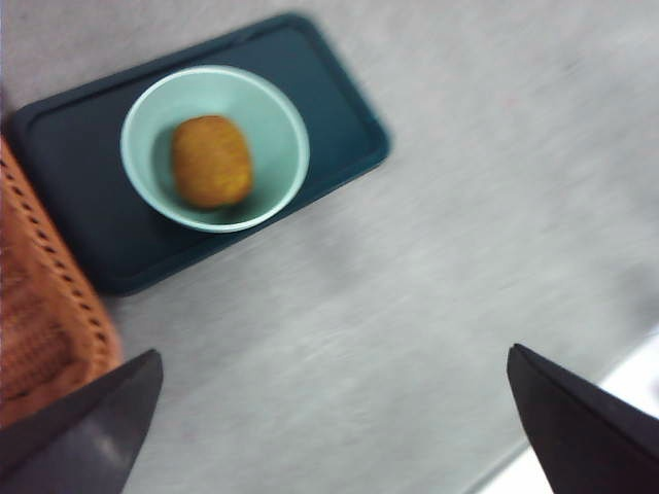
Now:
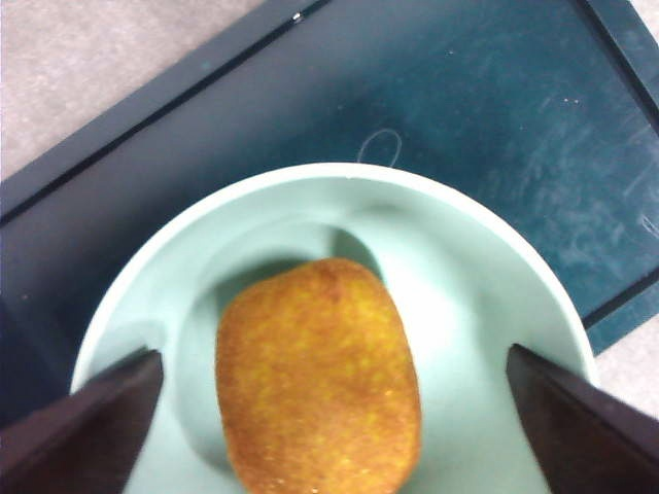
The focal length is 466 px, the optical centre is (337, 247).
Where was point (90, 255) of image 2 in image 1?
[111, 125]
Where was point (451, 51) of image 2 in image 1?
[282, 74]
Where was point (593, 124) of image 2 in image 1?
[337, 108]
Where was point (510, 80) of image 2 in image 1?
[305, 88]
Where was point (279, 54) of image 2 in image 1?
[210, 62]
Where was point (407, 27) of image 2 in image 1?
[265, 62]
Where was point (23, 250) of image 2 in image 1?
[78, 118]
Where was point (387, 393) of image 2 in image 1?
[240, 155]
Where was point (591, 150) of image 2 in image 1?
[335, 117]
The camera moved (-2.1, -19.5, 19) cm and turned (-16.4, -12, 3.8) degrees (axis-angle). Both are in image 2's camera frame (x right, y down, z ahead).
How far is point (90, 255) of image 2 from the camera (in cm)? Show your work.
Same point in image 1: (111, 125)
Lens distortion: small
With the camera's turn undone = (111, 125) rotated by (16.4, 12, -3.8) degrees = (192, -3)
Disparity in y = -3 - 255 = -258 px
Pixels from centre = -3 - 247 = -250 px
Depth = (focal length * move down - pixels from centre * move ahead) / disparity = (466 * (-19.5) - (-250) * 19) / (-258) = (-9087 - (-4750)) / (-258) = -4337 / (-258) = 16.8 cm
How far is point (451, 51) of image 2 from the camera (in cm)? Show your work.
Same point in image 1: (282, 74)
Lens distortion: small
With the camera's turn undone = (282, 74) rotated by (16.4, 12, -3.8) degrees = (361, -98)
Disparity in y = -98 - 51 = -149 px
Pixels from centre = -98 - 247 = -345 px
Depth = (focal length * move down - pixels from centre * move ahead) / disparity = (466 * (-19.5) - (-345) * 19) / (-149) = (-9087 - (-6555)) / (-149) = -2532 / (-149) = 17.0 cm
